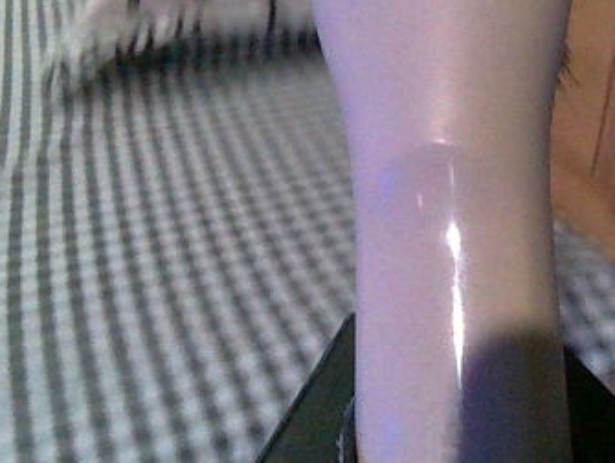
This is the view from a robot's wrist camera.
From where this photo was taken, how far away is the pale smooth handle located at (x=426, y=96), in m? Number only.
0.081
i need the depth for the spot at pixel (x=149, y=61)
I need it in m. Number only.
0.742
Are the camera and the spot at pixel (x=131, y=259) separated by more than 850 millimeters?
no
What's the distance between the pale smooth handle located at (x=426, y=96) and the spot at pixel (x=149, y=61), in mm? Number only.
701
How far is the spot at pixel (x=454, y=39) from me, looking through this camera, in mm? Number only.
81
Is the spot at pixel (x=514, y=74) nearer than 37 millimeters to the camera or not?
no
